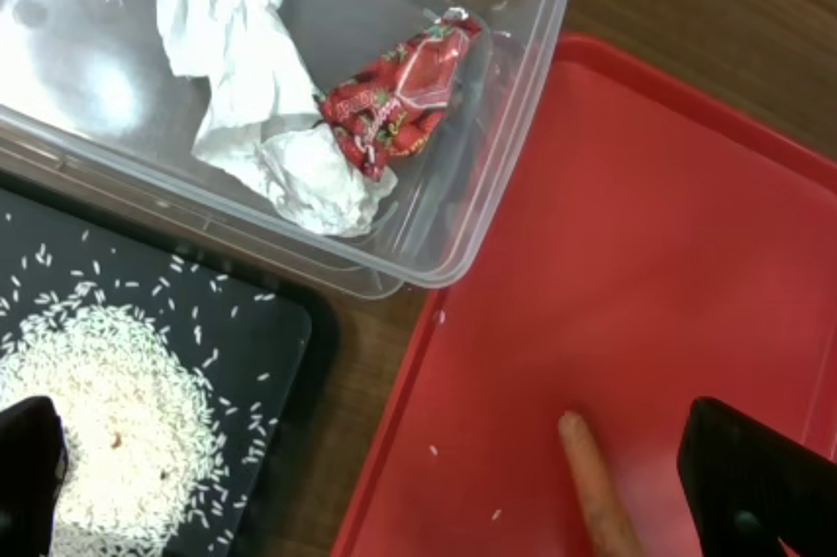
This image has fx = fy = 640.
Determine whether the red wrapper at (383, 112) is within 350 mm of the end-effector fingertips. yes
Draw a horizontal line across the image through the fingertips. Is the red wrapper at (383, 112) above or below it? above
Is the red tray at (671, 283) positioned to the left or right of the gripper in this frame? right
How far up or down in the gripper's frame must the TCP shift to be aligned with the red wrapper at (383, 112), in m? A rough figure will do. 0.04 m down
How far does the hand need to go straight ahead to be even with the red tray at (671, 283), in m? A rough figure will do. 0.28 m
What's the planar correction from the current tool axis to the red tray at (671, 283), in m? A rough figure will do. 0.19 m right, 0.16 m down
